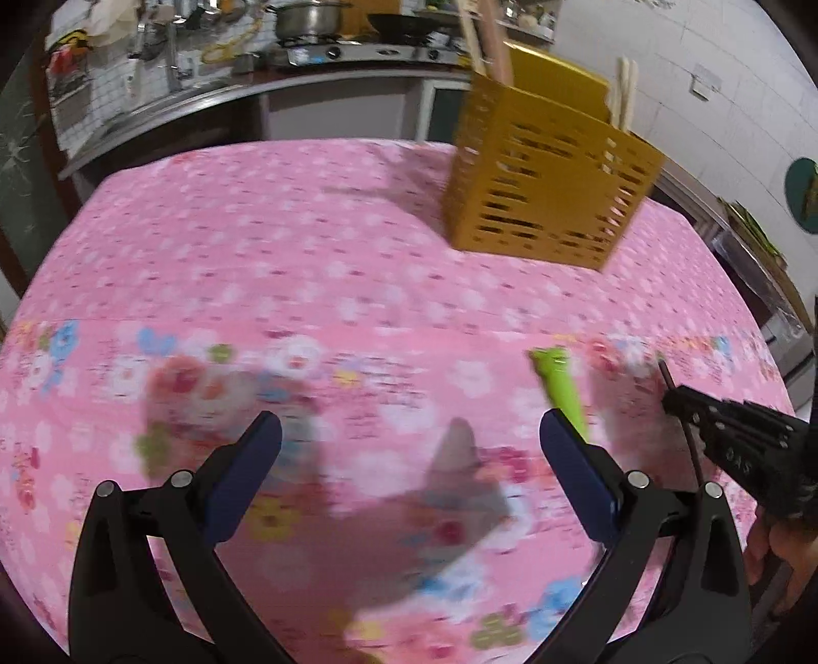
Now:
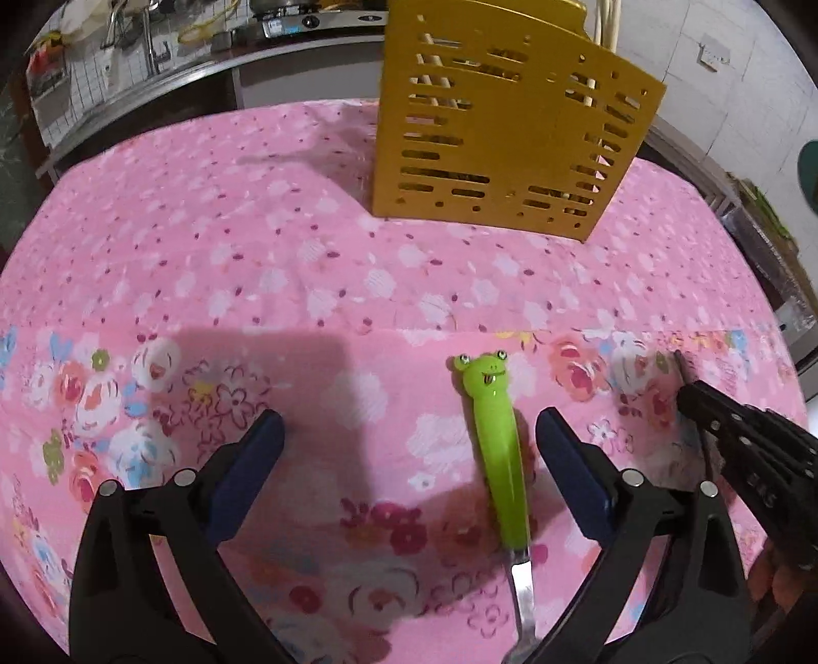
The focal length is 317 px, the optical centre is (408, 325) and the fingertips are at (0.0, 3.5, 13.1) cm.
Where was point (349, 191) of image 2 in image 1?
[432, 227]
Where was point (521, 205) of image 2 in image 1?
[558, 244]
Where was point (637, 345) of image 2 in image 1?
[643, 345]
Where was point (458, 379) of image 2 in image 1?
[534, 363]
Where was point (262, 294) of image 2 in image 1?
[387, 304]
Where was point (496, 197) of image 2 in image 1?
[542, 239]
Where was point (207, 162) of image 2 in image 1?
[290, 187]
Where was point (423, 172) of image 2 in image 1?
[496, 219]
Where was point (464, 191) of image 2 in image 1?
[523, 234]
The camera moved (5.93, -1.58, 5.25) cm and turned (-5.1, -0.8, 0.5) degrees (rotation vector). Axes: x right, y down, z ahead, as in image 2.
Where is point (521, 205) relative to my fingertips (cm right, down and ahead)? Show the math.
In image 1: (558, 244)
Lens distortion: too large to triangulate
Depth ≈ 17.2 cm
Right of the camera ≈ 6.8 cm
Down from the camera ≈ -7.3 cm
Offset = (right, down, depth) - fingertips = (6.8, -7.3, 17.2) - (0.0, 3.5, 13.1) = (6.8, -10.8, 4.1) cm
Between the fingers? no
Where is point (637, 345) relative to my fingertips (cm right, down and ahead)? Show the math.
In image 1: (643, 345)
Lens distortion: large, but it mostly cancels out here
Corrected for the turn = (643, 345) rotated by (5.1, 0.8, -0.5) degrees = (650, 315)
Disparity in y = 315 - 345 = -30 px
Pixels from centre = 315 - 325 = -10 px
Depth = (focal length × move down - pixels from centre × move ahead) / disparity = (317 × (-1.58) - (-10) × 5.25) / (-30) = (-500.86 - (-52.5)) / (-30) = -448.36 / (-30) = 14.9 cm
Right of the camera ≈ 13.3 cm
Down from the camera ≈ 1.1 cm
Offset = (right, down, depth) - fingertips = (13.3, 1.1, 14.9) - (0.0, 3.5, 13.1) = (13.3, -2.4, 1.8) cm
Between the fingers? no
